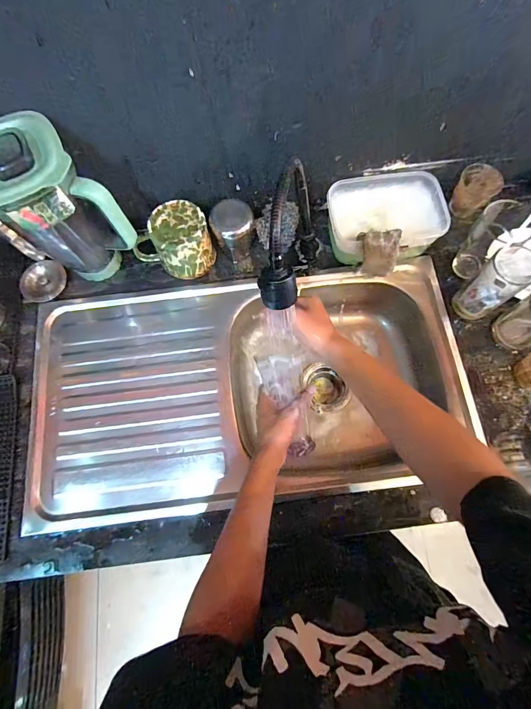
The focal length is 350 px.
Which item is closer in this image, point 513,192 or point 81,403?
point 81,403

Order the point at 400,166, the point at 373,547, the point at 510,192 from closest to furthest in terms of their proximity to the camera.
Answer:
the point at 373,547 < the point at 400,166 < the point at 510,192

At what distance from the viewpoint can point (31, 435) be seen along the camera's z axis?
1.954ft

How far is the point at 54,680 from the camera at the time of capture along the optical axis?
113.4 cm

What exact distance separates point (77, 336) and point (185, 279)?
1.392 feet

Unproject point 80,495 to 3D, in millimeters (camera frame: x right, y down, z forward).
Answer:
(-297, 227, 568)

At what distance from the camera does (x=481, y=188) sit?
65.4 centimetres

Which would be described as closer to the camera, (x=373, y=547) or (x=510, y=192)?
(x=373, y=547)

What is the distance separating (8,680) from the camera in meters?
0.972

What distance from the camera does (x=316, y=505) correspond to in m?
0.562

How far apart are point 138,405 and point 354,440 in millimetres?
417

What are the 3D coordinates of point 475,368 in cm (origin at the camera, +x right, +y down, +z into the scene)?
(36.5, 2.4, 61.5)

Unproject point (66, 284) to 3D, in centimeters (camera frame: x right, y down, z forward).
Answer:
(-38.5, -13.5, 68.4)

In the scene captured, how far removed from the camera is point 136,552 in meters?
0.544

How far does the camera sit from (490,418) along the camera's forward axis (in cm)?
58.9

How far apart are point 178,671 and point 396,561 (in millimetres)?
312

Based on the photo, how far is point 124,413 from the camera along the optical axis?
62.1 cm

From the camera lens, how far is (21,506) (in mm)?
567

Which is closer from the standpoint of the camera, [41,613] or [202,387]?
[202,387]

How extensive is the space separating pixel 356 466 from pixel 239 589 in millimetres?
362

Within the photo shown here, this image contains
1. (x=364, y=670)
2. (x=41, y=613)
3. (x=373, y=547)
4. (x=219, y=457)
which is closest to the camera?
(x=364, y=670)

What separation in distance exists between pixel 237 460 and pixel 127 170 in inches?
29.79

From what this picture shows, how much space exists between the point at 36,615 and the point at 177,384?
1.055m
